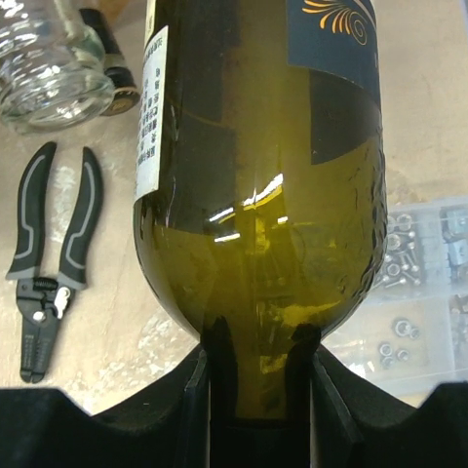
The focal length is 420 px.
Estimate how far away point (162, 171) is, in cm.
10.0
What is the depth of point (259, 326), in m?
0.098
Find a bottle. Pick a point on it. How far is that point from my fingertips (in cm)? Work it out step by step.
Where the fingertips would meet: at (261, 343), depth: about 14.6 cm
Bottle: at (261, 205), depth: about 9.4 cm
Ahead = object depth - fingertip depth = 9.4 - 14.6 = -5.2 cm
Right of the fingertips: about 0.1 cm
Down from the fingertips: about -4.4 cm
Straight-line distance = sqrt(ahead^2 + right^2 + down^2) = sqrt((-5.2)^2 + 0.1^2 + (-4.4)^2) = 6.8 cm
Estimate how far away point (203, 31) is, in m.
0.099
